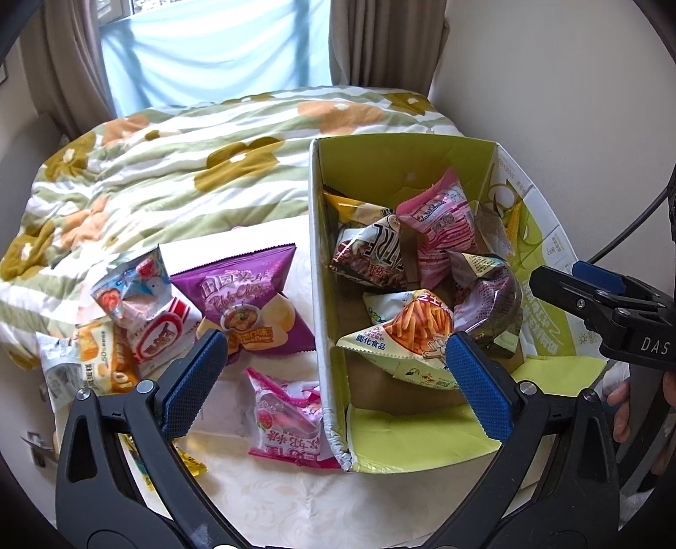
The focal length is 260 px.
point 431,186 depth value:
29.0 centimetres
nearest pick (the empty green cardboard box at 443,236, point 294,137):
no empty green cardboard box in this image
pixel of the red-white bag:
161,335
pink packet visible:
Y
depth to point 197,447:
19.7 centimetres
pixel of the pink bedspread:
can't see any pink bedspread
